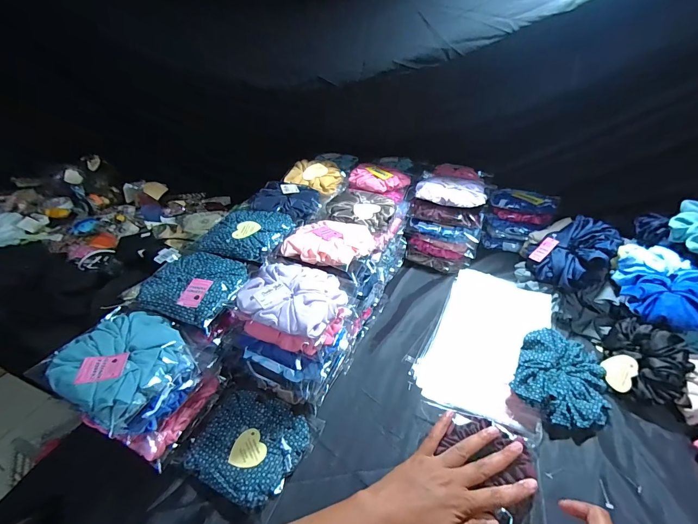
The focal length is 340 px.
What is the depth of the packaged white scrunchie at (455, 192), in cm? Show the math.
Edge pixels: (414, 188), (487, 196)
Real size: about 13.6 cm
Size in pixels = sqrt((487 - 414)^2 + (196 - 188)^2) = 73 px
Distance = focal length * real size / size in pixels = 340 * 13.6 / 73 = 63.3 cm
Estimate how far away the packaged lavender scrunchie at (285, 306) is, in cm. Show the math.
Edge pixels: (246, 282), (335, 316)
Real size: about 12.2 cm
Size in pixels = sqrt((335 - 246)^2 + (316 - 282)^2) = 95 px
Distance = focal length * real size / size in pixels = 340 * 12.2 / 95 = 43.7 cm
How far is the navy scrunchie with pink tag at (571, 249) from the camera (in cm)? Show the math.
Edge pixels: (537, 280), (614, 228)
Real size: about 15.3 cm
Size in pixels = sqrt((614 - 537)^2 + (280 - 228)^2) = 93 px
Distance = focal length * real size / size in pixels = 340 * 15.3 / 93 = 55.9 cm
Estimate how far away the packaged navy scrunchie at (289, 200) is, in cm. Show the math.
Edge pixels: (256, 192), (317, 212)
Real size: about 11.9 cm
Size in pixels = sqrt((317 - 256)^2 + (212 - 192)^2) = 64 px
Distance = focal length * real size / size in pixels = 340 * 11.9 / 64 = 63.2 cm
